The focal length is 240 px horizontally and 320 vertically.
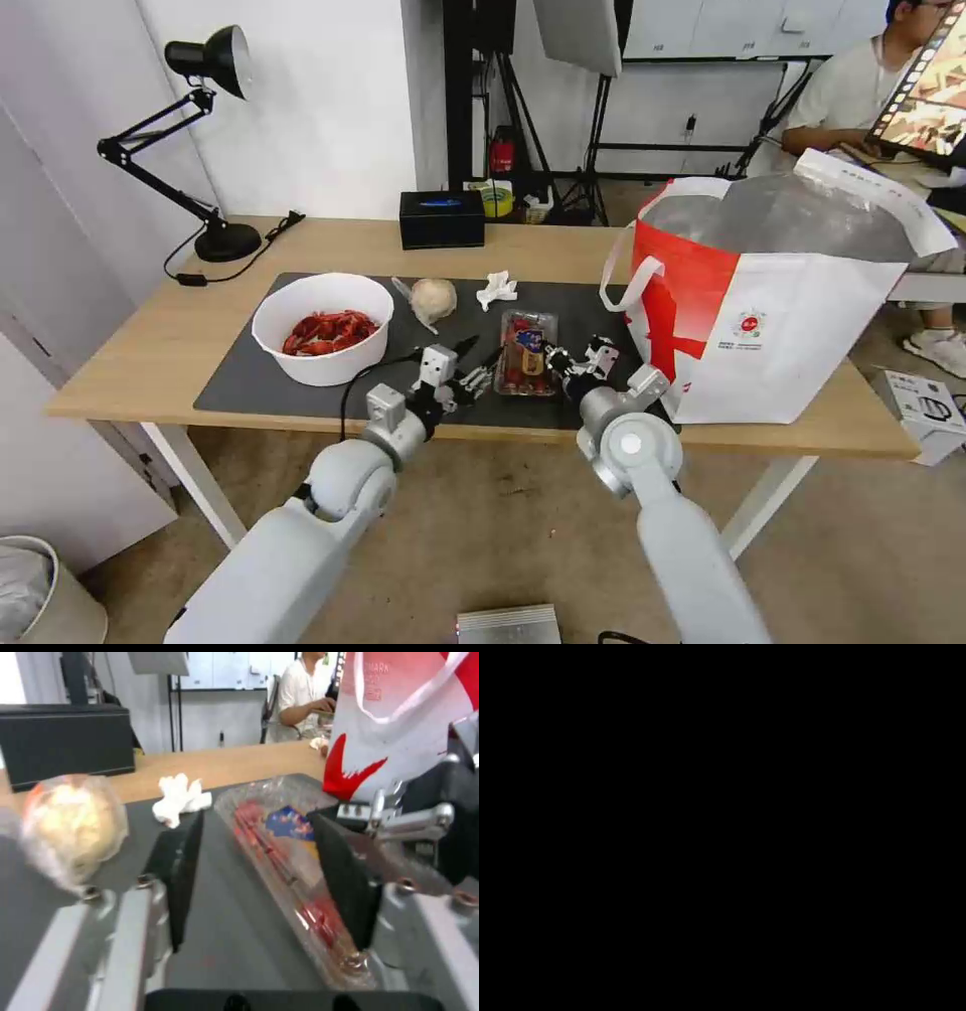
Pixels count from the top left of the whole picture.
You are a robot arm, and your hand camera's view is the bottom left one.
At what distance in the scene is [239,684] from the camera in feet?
9.417

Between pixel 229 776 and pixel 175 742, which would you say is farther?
pixel 175 742

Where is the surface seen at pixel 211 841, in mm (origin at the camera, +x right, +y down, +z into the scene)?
(-33, 7, 298)

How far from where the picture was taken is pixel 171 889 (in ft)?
0.268

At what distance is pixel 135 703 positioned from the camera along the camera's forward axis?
2.554 m

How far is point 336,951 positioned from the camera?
0.165 m

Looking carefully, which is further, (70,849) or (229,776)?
(229,776)

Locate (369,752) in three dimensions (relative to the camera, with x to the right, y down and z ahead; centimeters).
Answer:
(18.5, -8.6, 34.2)

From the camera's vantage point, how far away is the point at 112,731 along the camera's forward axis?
0.451m

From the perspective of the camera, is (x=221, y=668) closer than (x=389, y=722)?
No

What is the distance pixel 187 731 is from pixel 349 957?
9.830 ft

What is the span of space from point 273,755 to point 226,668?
2.428 meters

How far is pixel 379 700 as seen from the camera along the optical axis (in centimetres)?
30.5

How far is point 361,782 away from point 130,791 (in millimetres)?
376

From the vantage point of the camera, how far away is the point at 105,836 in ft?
0.775

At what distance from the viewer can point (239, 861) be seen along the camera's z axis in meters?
0.268

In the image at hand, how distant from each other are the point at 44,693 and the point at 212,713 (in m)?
2.522

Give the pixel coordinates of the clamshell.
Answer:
(279, 852)
